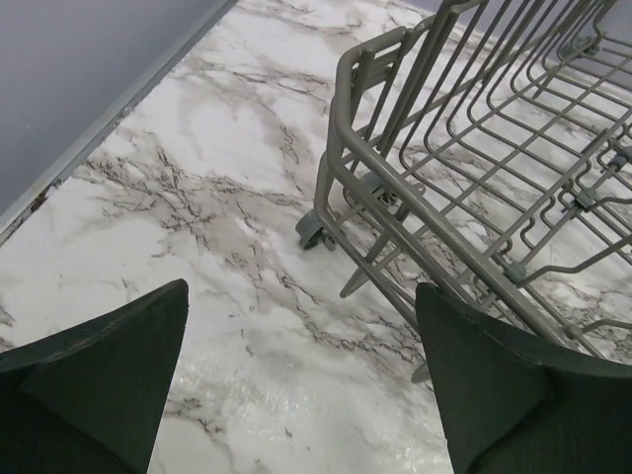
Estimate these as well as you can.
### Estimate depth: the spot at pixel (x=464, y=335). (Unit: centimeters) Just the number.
10.1

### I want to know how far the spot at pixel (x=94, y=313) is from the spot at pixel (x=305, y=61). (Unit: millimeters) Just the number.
292

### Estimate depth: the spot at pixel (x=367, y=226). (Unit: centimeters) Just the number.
30.6

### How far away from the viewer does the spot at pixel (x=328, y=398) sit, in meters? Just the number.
0.243

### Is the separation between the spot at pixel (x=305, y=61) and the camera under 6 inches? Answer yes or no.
no

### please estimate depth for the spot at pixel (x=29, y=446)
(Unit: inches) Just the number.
2.7

